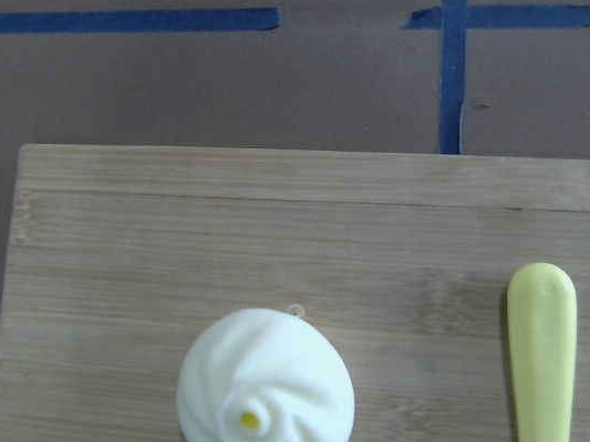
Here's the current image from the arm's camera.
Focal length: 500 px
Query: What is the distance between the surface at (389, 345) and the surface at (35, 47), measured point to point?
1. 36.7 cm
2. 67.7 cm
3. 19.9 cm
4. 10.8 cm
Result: 3
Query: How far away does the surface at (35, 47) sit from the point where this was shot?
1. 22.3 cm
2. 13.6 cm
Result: 1
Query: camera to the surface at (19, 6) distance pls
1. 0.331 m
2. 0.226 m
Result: 2
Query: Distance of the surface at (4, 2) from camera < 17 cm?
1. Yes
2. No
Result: 2
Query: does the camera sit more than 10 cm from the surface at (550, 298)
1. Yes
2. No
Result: 1
